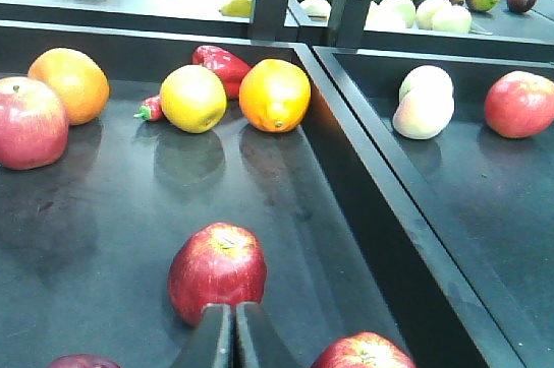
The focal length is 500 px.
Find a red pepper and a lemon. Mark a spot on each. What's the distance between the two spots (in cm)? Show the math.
Red pepper: pixel (229, 68), depth ≈ 72.4 cm
Lemon: pixel (194, 95), depth ≈ 61.4 cm
Difference in the image plane ≈ 7.8 cm
Depth difference = 72.4 - 61.4 = 11.0 cm
Distance = sqrt(difference in the image plane^2 + depth difference^2) = sqrt(7.8^2 + 11.0^2) = 13.5 cm
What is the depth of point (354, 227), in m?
0.523
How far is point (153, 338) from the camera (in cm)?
39.2
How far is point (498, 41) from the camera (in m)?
0.908
